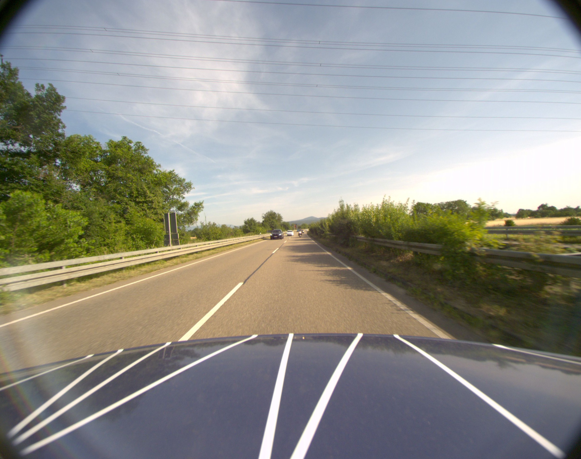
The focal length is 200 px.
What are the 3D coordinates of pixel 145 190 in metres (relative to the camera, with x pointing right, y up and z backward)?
(-19.57, 5.57, -27.35)

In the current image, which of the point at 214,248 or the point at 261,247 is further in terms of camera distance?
the point at 261,247

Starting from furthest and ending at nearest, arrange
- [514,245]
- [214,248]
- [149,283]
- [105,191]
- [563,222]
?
1. [563,222]
2. [105,191]
3. [214,248]
4. [149,283]
5. [514,245]

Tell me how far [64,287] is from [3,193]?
56.1 ft

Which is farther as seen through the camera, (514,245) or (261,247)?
(261,247)

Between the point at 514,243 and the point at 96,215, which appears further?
the point at 96,215

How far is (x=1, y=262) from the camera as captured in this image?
7.64 meters

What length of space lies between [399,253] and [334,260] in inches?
142

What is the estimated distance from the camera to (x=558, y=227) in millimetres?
11633

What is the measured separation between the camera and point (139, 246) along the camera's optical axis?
1388 centimetres

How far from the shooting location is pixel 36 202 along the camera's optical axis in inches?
301

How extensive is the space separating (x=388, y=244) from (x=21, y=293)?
10850 millimetres

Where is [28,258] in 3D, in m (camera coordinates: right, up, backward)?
(-10.71, -1.09, -8.30)

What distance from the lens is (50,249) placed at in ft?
29.0

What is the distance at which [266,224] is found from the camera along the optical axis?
7203 centimetres

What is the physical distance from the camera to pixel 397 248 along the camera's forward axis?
7621mm

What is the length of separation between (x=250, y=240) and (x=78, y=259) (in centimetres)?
1884

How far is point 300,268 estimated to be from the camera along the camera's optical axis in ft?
29.2

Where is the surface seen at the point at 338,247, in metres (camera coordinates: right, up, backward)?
(3.46, -1.20, -15.09)

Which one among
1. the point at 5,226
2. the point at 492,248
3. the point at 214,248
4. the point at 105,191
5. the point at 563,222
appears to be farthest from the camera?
the point at 563,222

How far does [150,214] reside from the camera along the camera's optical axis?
1069 inches

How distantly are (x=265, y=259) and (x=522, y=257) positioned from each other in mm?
10104

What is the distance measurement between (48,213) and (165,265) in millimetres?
4872
